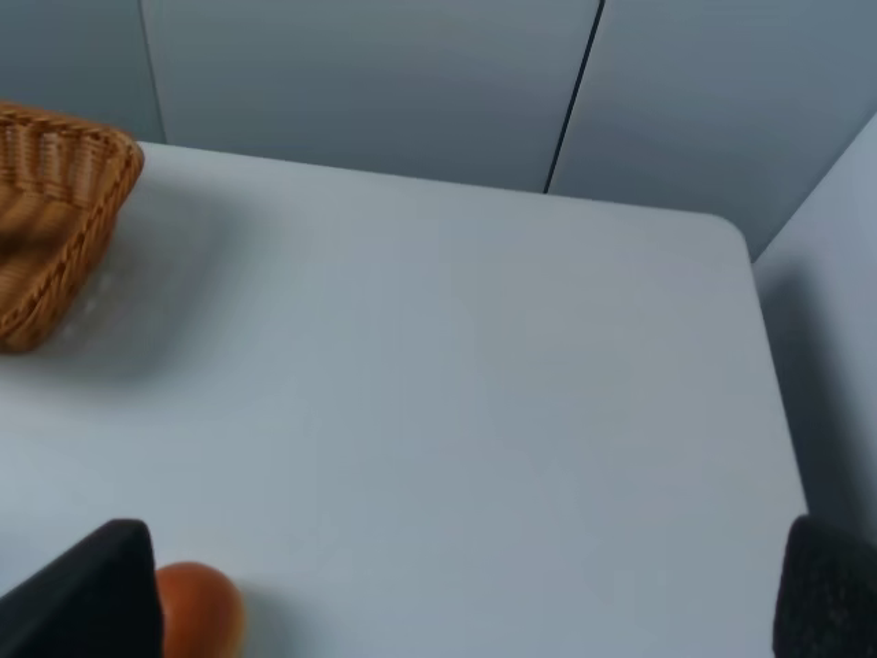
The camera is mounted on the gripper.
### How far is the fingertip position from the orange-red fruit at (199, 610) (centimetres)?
34.8

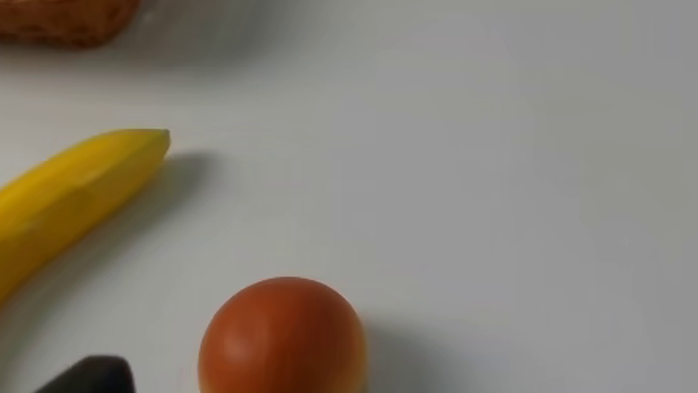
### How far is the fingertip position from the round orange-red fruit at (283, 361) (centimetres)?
24.5

